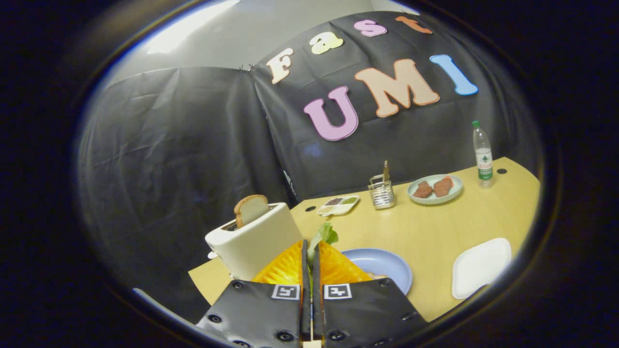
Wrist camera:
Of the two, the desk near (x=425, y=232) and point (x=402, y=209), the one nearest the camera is the desk near (x=425, y=232).
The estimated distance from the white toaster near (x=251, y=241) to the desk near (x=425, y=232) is 39.0 cm.
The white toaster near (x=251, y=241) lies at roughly 27.5 cm from the camera.
